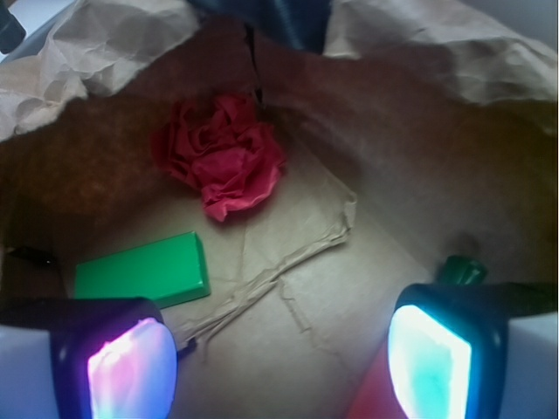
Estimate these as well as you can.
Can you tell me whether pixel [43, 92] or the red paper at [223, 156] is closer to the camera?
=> Pixel [43, 92].
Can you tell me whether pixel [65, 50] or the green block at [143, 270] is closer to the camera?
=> Pixel [65, 50].
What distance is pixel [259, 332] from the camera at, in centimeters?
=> 13.3 cm.
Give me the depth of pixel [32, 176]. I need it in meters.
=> 0.120 m.
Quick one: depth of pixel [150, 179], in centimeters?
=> 16.1 cm.
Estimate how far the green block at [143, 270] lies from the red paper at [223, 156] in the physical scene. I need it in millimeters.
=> 65 mm.
